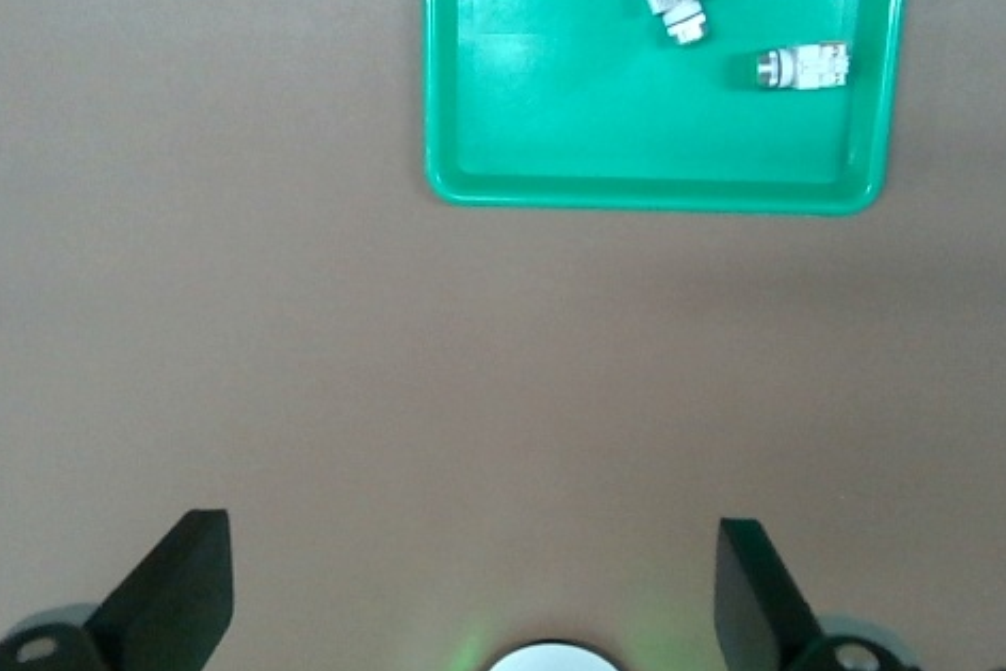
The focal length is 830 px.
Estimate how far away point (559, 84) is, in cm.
62.2
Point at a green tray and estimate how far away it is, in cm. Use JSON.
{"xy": [442, 33], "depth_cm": 60.5}
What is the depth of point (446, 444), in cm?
70.0
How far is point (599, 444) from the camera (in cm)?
69.2
